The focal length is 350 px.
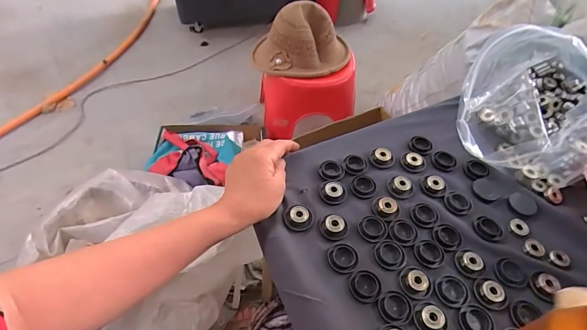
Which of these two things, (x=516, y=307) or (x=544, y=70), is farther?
(x=544, y=70)

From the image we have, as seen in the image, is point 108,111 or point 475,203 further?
point 108,111

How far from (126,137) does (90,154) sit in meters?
0.122

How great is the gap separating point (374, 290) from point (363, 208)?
0.334ft

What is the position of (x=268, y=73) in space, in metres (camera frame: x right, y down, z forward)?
(-0.072, -0.263, 1.009)

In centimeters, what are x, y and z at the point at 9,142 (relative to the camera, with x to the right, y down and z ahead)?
(-89.3, -7.1, 109.9)

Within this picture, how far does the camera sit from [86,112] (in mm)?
1158

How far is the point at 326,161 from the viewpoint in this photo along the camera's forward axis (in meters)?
0.466

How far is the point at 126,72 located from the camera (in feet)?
4.298

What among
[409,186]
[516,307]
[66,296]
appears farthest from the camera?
[409,186]

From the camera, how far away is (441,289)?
368 millimetres

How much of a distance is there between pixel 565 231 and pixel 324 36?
2.451 feet

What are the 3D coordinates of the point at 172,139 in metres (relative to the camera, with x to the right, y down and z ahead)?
(-0.337, -0.072, 0.976)

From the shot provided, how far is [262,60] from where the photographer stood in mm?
1025

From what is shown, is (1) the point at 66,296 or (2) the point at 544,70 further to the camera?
(2) the point at 544,70

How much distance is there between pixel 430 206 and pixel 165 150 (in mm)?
731

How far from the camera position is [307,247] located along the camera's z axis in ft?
1.284

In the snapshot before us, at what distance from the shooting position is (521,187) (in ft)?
1.534

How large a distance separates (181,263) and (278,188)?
0.427ft

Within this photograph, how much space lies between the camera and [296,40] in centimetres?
95.8

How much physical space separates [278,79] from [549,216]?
73.6 centimetres

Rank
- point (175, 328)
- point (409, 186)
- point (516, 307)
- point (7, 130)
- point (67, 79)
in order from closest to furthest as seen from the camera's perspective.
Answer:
point (516, 307) → point (409, 186) → point (175, 328) → point (7, 130) → point (67, 79)

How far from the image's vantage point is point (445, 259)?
1.273 ft
